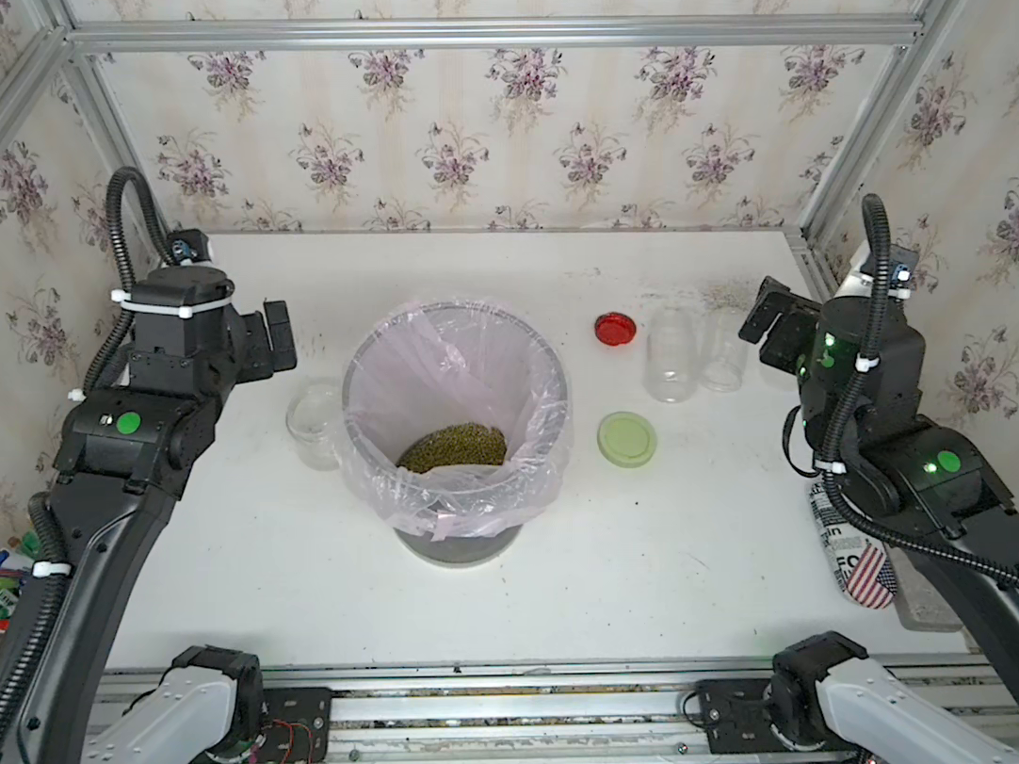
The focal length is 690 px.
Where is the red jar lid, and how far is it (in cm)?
(611, 330), 109.4 cm
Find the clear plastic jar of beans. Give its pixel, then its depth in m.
(674, 329), 1.075 m
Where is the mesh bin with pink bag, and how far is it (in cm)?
(454, 424), 95.4 cm
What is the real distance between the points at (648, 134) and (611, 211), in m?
0.163
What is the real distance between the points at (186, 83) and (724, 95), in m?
0.832
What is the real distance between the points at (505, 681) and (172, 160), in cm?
93.3
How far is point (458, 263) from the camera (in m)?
1.220
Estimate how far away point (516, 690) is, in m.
0.778
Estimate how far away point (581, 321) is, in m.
1.105
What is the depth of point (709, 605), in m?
0.834
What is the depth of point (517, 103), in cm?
109.4
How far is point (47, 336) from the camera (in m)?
0.950
